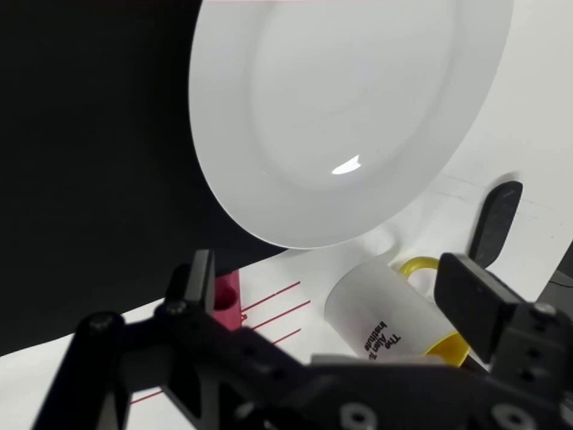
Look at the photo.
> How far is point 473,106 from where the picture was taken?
About 0.327 m
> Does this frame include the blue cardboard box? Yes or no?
No
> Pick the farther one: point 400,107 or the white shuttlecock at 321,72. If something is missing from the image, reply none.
none
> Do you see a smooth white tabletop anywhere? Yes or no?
Yes
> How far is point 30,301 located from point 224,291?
About 0.129 m
